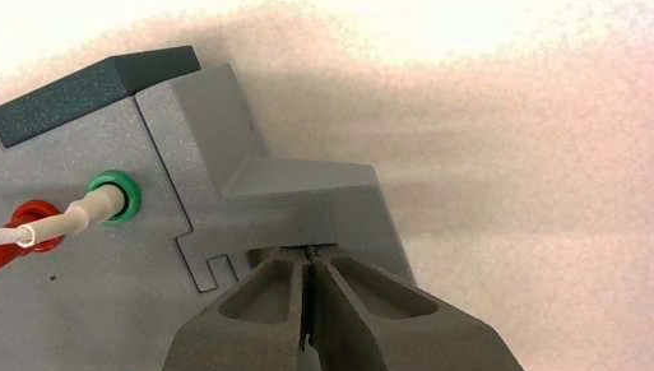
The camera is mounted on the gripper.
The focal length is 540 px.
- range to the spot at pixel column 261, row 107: 209 millimeters
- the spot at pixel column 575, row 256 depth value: 226 millimeters
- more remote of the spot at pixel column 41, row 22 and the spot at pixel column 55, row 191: the spot at pixel column 41, row 22
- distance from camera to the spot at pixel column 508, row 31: 201 millimeters
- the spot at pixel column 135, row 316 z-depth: 145 millimeters
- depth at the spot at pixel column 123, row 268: 142 millimeters
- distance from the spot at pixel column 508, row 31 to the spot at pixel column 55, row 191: 162 millimeters
